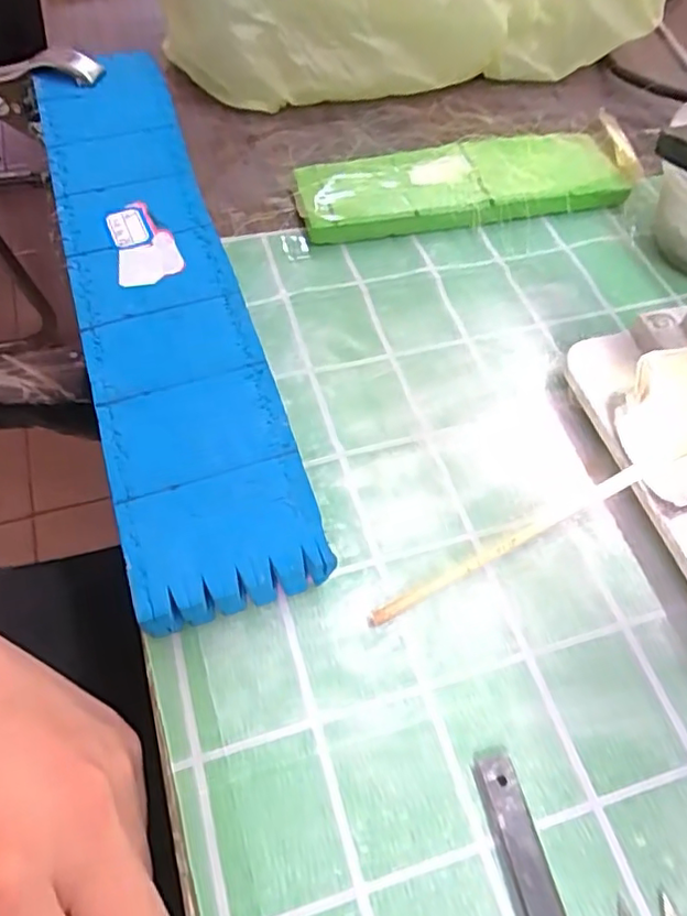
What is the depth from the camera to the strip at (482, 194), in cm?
34.5
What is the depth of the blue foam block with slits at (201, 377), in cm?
29.2
